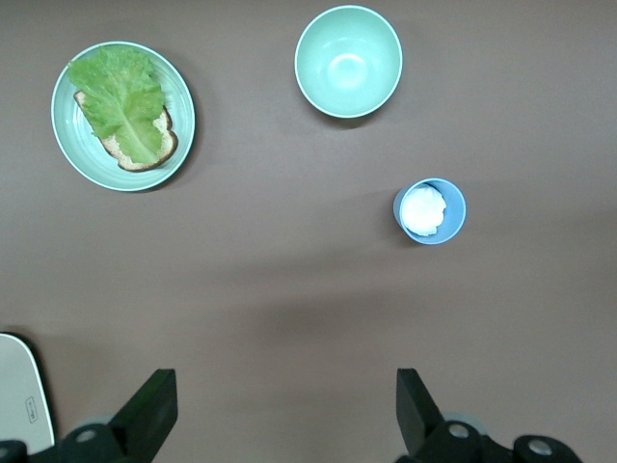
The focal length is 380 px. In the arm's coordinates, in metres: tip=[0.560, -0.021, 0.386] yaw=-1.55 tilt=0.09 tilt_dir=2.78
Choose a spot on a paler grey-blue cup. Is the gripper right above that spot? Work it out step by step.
Paler grey-blue cup: pixel (429, 210)
Spot straight below the gripper: (313, 232)
Gap right in the picture ≈ 0.158 m
Gap up in the picture ≈ 0.034 m
Picture right, in the arm's axes = (cos(yaw), sin(yaw)) = (cos(-1.55), sin(-1.55)) = (0.021, -1.000)
Picture up, in the arm's axes = (-sin(yaw), cos(yaw)) = (1.000, 0.021)
Move = gap right × picture right + gap up × picture up = 0.158 × (0.021, -1.000) + 0.034 × (1.000, 0.021) = (0.037, -0.157) m
Goal = tip + move = (0.560, -0.021) + (0.037, -0.157) = (0.597, -0.178) m
Distance to move = √(0.037² + (-0.157)²) = 0.161 m
Lined up (within 0.02 m)? 0.161 ≥ 0.02, so no
